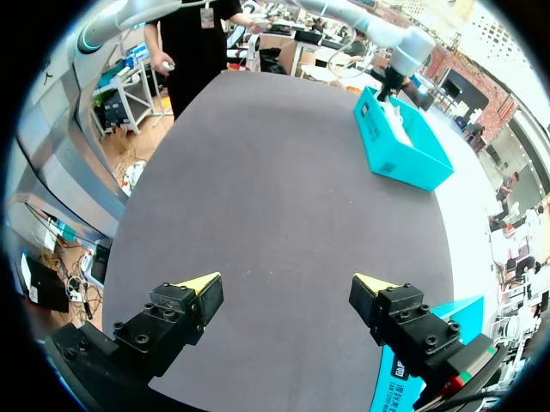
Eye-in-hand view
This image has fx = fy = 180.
**Which one's nearer, the spot at (410, 126) or the spot at (179, 209)? Tell me briefly.**
It looks like the spot at (179, 209) is nearer.

**Estimate, in the real 3D scene, the distance from the spot at (338, 275) to the spot at (159, 114). Tell me briefly.**
About 2324 mm apart.

**Estimate depth: the spot at (338, 275). Tell me briefly.**
The spot at (338, 275) sits about 342 mm away.

**What is the distance between the camera and the spot at (159, 114)? Tell me briefly.**
Roughly 1485 mm.

**Check if the spot at (297, 348) is closer to camera than the spot at (355, 82). Answer yes or no.**
Yes.

**Quick check: how far is the spot at (278, 285) from the spot at (355, 82)? Tell me briefly.**
That's roughly 3181 mm.

**Depth reading at the spot at (278, 285)? Tell me briefly.**
316 mm or so.

